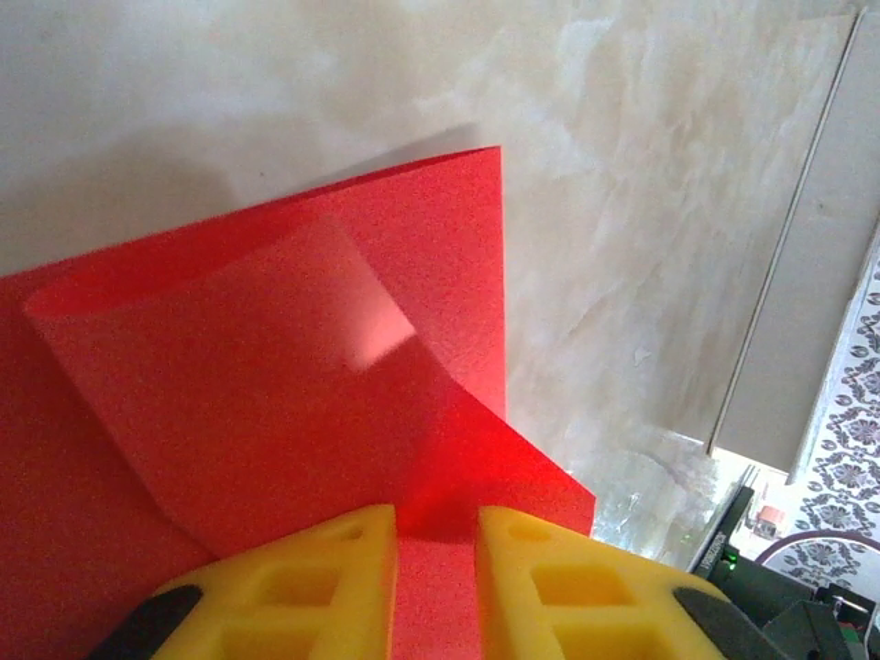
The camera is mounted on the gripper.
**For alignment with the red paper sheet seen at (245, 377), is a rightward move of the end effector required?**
No

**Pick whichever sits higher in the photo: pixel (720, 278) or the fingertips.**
Pixel (720, 278)

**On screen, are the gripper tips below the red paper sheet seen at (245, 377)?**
Yes

